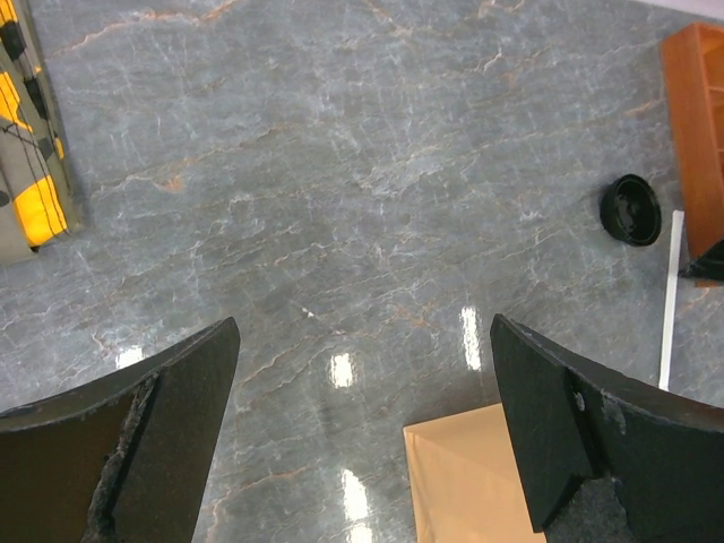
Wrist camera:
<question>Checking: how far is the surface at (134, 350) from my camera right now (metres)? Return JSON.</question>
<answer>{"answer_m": 0.35}</answer>
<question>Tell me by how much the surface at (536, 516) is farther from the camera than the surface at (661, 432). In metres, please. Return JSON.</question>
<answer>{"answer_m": 0.05}</answer>
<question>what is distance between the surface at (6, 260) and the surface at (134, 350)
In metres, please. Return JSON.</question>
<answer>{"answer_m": 0.11}</answer>
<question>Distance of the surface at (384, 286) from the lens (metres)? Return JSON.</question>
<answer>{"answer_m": 0.43}</answer>
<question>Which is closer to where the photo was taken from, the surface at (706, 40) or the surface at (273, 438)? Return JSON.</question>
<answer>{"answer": "surface at (273, 438)"}</answer>
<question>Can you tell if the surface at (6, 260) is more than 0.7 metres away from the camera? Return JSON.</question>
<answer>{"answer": false}</answer>
